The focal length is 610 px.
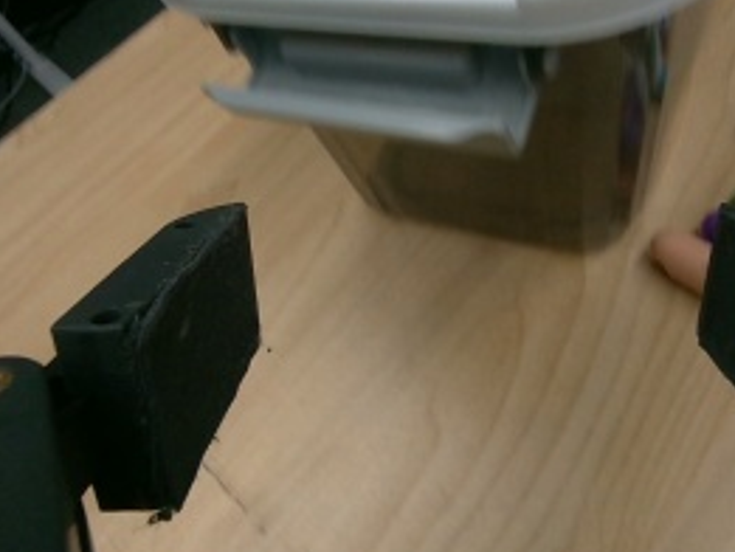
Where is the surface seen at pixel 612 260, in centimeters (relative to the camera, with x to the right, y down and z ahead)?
(9.4, -0.6, 22.5)

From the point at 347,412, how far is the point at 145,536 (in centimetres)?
8.4

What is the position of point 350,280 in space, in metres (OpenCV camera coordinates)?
(-0.006, 0.002, 0.262)

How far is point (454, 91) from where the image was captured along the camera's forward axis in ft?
0.521

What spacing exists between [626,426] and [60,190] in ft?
1.056

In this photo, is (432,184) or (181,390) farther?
(432,184)

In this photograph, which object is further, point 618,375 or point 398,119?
point 618,375

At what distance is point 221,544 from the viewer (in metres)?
0.220

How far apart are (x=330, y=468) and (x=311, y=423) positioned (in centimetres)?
1.9

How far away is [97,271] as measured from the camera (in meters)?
0.315

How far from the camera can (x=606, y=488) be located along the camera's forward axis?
0.611 feet

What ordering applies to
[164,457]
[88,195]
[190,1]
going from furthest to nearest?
[88,195], [190,1], [164,457]

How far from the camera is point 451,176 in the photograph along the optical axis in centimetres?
21.7

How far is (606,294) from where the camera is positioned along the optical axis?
0.219 metres

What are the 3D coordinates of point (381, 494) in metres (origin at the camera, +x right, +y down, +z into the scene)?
(0.005, 0.074, 0.210)

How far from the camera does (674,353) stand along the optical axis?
0.199 meters

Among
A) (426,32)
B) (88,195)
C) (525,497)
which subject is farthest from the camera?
(88,195)

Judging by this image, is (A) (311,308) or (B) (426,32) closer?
(B) (426,32)

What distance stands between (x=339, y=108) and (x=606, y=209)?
10.1cm

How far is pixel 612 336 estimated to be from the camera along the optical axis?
0.210 meters

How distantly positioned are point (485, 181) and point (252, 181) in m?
0.143

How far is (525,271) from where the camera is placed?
0.236 metres

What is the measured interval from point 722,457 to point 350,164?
0.543ft
